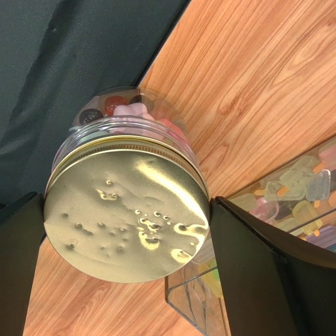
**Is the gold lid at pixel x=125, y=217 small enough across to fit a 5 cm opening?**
No

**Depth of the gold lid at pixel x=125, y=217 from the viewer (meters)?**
0.143 m

